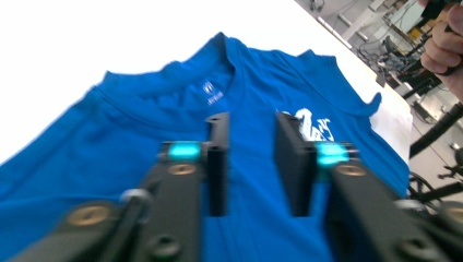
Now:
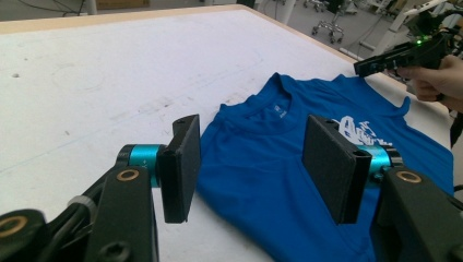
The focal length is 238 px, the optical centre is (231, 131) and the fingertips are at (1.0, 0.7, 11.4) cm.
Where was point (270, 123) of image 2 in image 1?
[187, 112]
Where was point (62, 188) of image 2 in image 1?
out of view
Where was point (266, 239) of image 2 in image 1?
out of view
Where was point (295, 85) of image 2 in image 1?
[245, 55]
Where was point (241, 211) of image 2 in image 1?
out of view
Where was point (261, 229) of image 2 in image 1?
out of view
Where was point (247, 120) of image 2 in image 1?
[150, 103]
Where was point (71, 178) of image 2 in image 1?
out of view
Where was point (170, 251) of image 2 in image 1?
out of view
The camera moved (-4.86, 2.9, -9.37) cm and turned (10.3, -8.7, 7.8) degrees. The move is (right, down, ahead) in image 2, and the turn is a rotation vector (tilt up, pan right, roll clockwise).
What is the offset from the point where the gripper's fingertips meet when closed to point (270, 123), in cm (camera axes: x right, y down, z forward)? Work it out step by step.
In image 1: (187, 112)
Lens distortion: small
Corrected for the turn = (187, 112) rotated by (-10.3, 8.7, -7.8) degrees = (224, 158)
Shift in x = 224 - 270 = -46 px
Pixels from centre = 224 - 231 = -7 px
Depth = (focal length × move right - pixels from centre × move ahead) / shift = (238 × (-4.86) - (-7) × (-9.37)) / (-46) = (-1156.68 - 65.59) / (-46) = -1222.27 / (-46) = 26.6 cm
Right of the camera = (x - centre x) × depth / focal length = (270 - 231) × 26.6 / 238 = 4.4 cm
Down from the camera = (y - centre y) × depth / focal length = (123 - 131) × 26.6 / 238 = -0.9 cm
Offset = (right, down, depth) - fingertips = (4.4, -0.9, 26.6) - (1.0, 0.7, 11.4) = (3.4, -1.6, 15.2) cm
Between the fingers? no
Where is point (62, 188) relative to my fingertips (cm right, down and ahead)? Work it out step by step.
In image 1: out of view, so can't triangulate
Depth by eye ≈ 16.8 cm
Right of the camera ≈ -12.1 cm
Down from the camera ≈ 4.1 cm
Offset = (right, down, depth) - fingertips = (-12.1, 4.1, 16.8) - (1.0, 0.7, 11.4) = (-13.1, 3.4, 5.4) cm
Between the fingers? no
